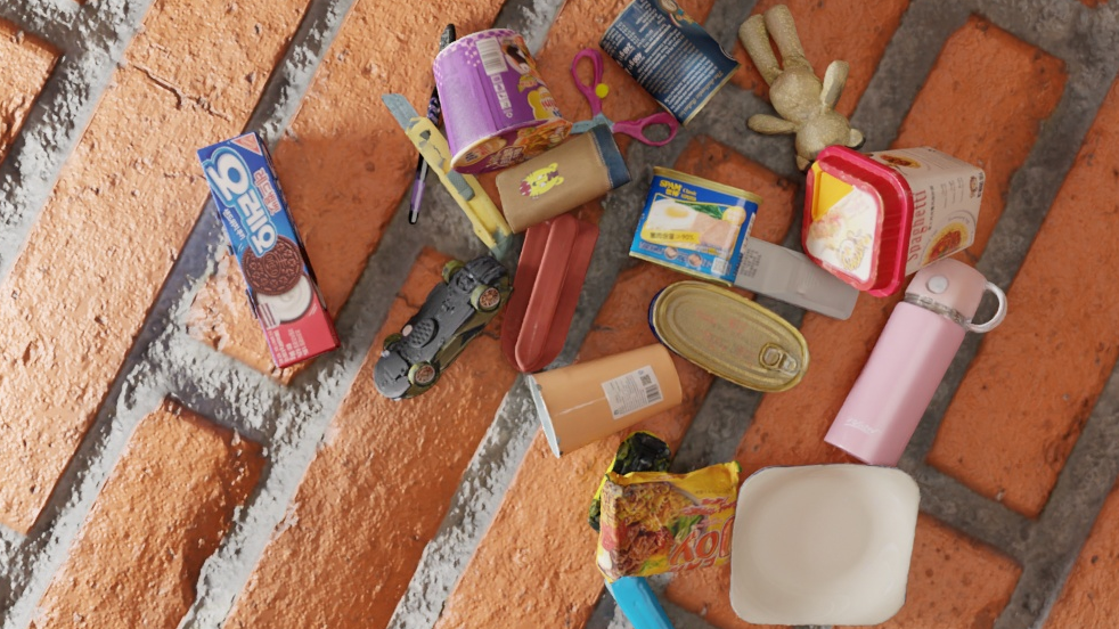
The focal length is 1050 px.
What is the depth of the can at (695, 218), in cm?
93.8
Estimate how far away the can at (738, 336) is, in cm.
94.8
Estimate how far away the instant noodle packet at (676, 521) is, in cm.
92.6
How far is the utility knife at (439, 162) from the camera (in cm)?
95.4
